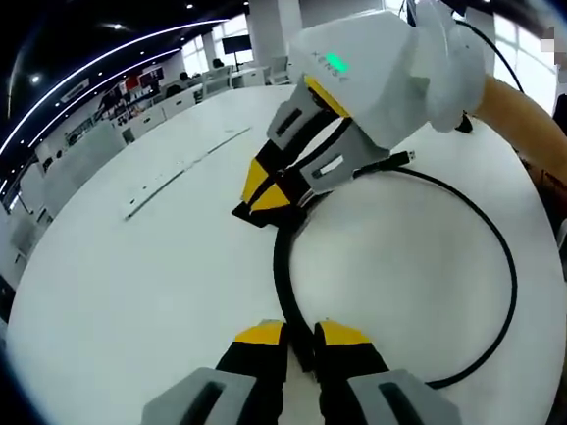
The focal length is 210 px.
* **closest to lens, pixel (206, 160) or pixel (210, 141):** pixel (206, 160)
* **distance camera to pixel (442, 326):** 9.7 cm
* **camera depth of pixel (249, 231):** 19.7 cm
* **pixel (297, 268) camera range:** 15.9 cm
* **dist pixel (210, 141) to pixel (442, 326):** 45.7 cm
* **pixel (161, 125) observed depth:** 72.4 cm
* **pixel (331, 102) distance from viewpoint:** 7.9 cm
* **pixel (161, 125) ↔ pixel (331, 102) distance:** 91.1 cm
